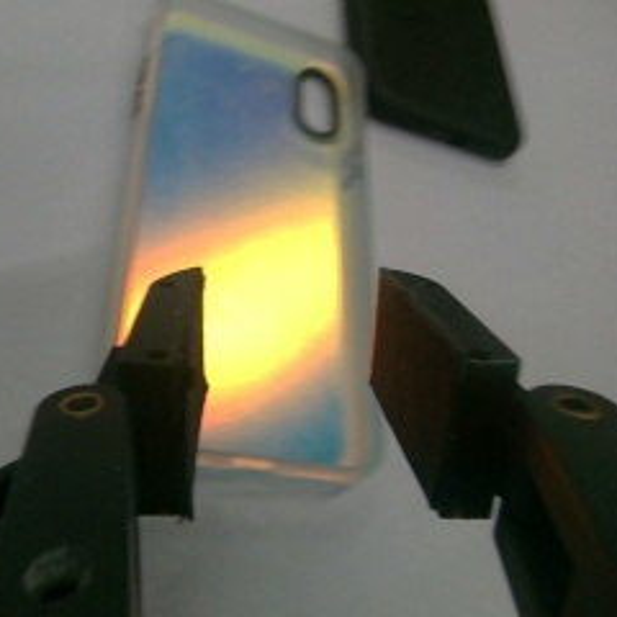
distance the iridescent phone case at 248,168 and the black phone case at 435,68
about 4 inches

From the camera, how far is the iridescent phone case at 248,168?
about 7 inches

